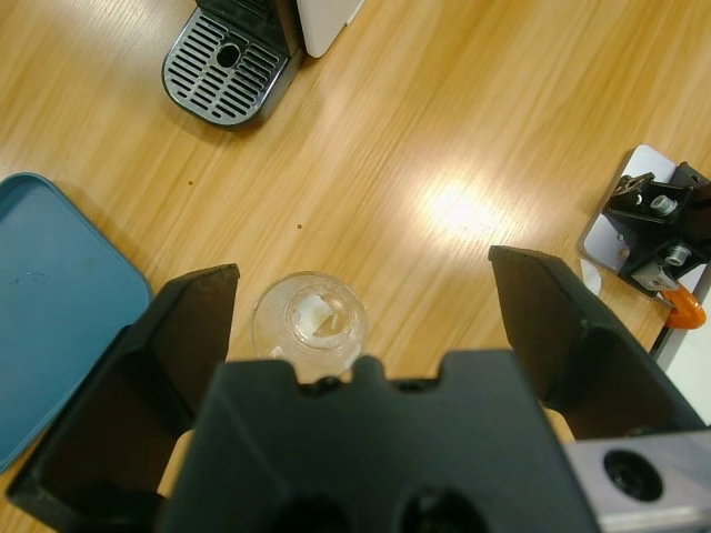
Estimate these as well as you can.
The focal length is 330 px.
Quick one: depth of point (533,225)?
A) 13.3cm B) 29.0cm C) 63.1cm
B
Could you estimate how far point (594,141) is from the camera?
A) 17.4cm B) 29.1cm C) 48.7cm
B
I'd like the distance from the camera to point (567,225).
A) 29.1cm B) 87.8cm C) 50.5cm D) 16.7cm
A
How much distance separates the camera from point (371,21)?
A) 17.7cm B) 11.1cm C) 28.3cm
C
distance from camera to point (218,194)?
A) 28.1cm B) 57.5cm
A
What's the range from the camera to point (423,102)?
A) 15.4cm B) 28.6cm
B
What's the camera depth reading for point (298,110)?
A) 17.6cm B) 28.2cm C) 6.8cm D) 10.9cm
B
